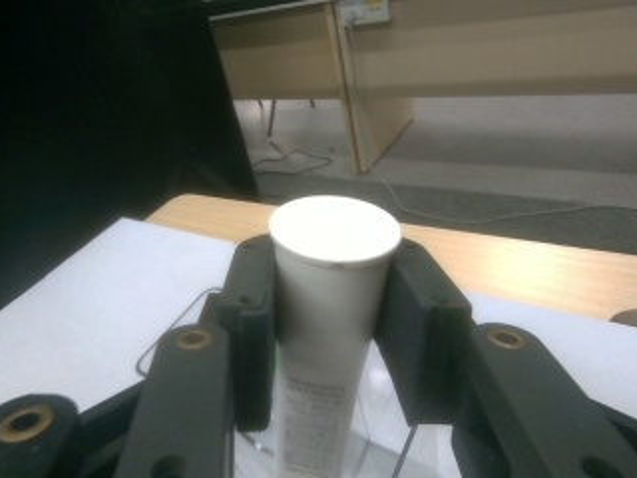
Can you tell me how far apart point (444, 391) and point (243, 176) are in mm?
1552

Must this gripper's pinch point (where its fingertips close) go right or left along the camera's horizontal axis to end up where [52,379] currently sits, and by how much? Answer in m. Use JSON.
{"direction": "left", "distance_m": 0.223}

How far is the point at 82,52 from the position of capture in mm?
1015

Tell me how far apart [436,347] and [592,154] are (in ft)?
6.283

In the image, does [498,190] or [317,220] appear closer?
[317,220]

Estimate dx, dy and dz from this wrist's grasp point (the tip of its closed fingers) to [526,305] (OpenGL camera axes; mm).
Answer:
(147, -39, -205)

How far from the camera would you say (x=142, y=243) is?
486 mm

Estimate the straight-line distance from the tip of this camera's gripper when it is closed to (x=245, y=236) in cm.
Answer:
39.3

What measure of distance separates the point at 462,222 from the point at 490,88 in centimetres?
44.3

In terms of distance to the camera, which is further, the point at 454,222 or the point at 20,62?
the point at 454,222

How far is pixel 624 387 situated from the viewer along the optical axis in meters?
0.259

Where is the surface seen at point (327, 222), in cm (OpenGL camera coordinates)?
(0.2, 0.4, -9.6)

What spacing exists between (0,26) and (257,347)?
3.630ft

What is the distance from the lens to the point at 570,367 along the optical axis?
273 mm

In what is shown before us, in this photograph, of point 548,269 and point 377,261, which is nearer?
point 377,261

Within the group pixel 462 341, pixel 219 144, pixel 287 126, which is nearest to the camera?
pixel 462 341

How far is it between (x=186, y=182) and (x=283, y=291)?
134.0cm

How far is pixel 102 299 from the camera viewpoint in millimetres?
418

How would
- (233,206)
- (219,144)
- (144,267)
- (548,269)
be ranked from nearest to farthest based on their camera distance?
1. (548,269)
2. (144,267)
3. (233,206)
4. (219,144)

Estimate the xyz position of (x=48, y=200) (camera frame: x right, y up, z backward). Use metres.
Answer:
(-0.637, 0.092, -0.970)

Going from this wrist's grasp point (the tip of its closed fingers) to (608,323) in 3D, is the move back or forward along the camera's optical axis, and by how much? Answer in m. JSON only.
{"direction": "forward", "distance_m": 0.182}

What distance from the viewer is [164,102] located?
124.4 cm

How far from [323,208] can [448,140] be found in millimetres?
2018

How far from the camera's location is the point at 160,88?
123.0cm

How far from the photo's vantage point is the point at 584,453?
51 millimetres

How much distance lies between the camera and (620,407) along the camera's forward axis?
0.250 meters

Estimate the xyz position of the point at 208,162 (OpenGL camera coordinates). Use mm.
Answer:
(-370, 255, -1418)
